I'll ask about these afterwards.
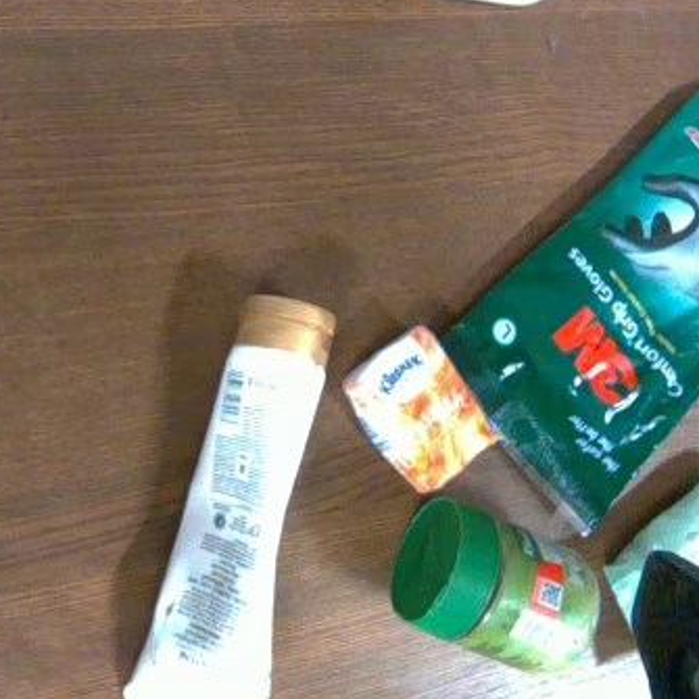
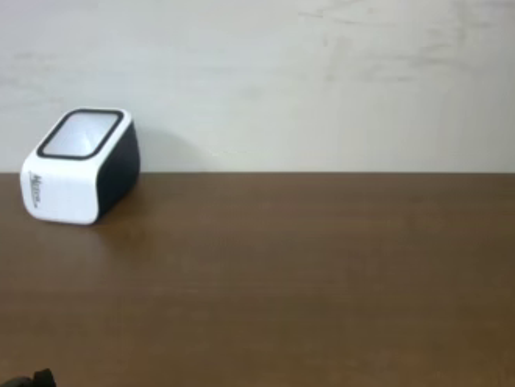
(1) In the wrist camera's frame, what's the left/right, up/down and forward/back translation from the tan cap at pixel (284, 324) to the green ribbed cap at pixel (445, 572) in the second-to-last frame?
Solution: right: 7.5 cm, down: 11.6 cm, back: 0.5 cm
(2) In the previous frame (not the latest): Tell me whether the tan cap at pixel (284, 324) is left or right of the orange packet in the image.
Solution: left
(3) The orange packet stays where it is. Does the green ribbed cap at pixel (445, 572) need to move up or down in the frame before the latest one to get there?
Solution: up
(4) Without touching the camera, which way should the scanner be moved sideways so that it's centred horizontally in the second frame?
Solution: right
